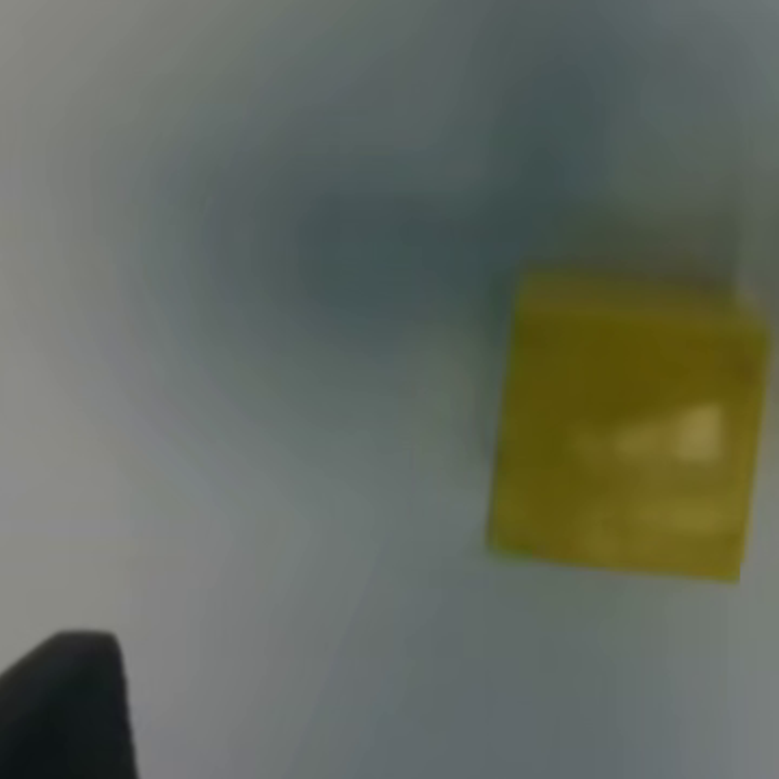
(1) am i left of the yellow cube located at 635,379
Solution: Yep.
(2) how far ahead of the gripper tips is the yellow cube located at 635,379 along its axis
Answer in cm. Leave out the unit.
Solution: 7.9
